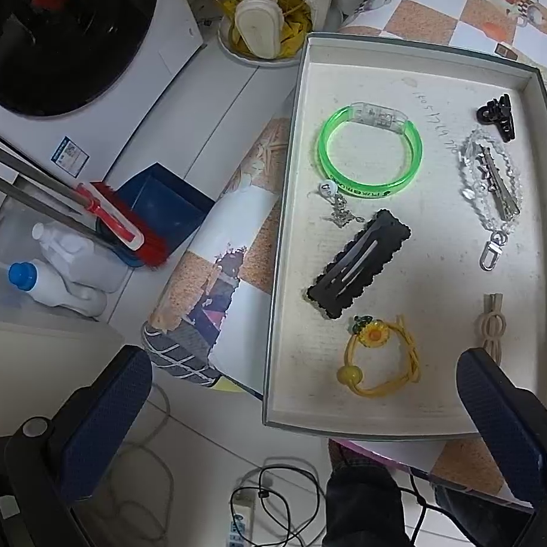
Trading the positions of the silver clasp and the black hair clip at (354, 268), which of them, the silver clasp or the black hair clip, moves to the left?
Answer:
The silver clasp.
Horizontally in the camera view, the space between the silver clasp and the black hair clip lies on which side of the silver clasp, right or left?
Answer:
Left.
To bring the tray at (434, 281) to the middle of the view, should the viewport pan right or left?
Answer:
Right.
